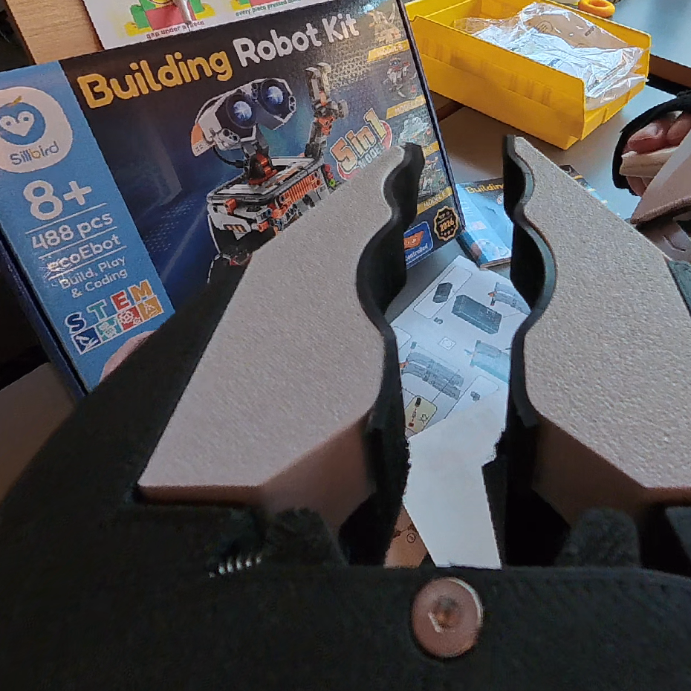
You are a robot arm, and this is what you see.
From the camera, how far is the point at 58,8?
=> 38.7 cm
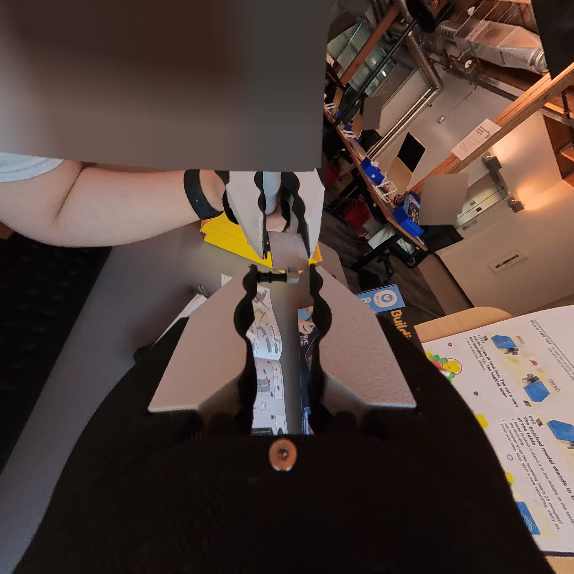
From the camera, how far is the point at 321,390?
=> 7.3 cm
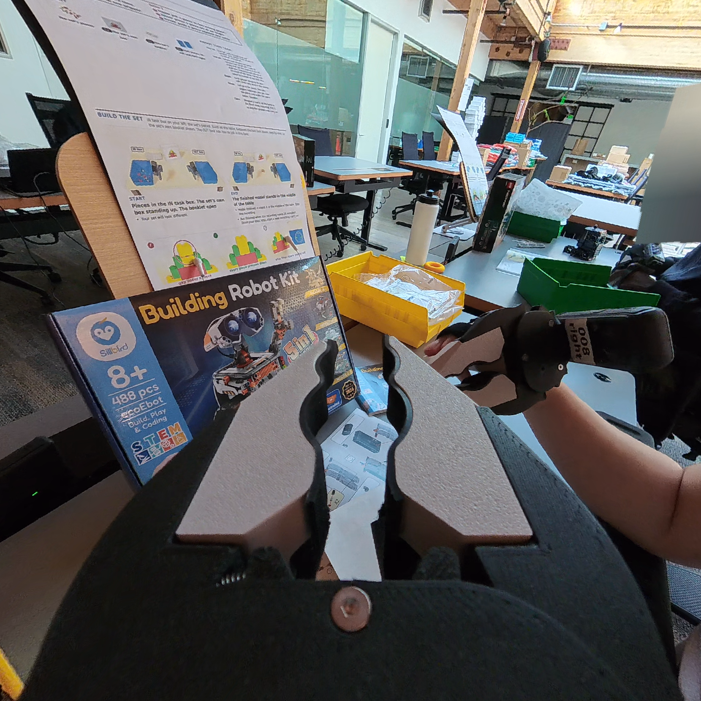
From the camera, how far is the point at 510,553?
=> 5.8 cm
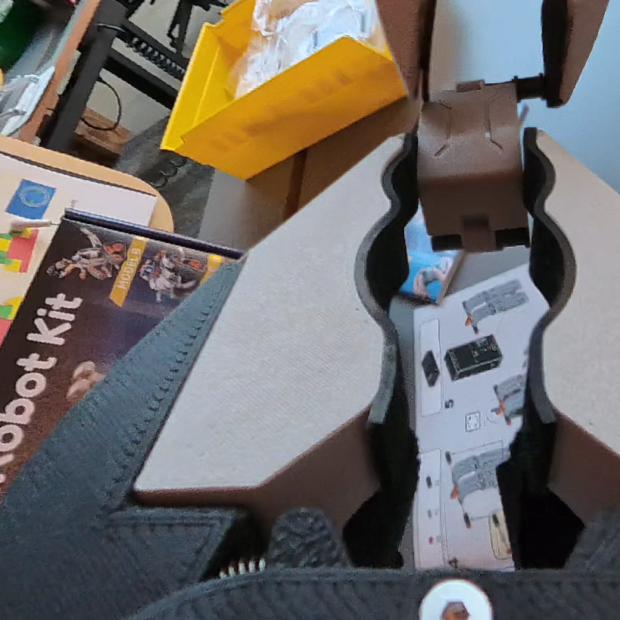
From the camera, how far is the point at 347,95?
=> 60.2 cm
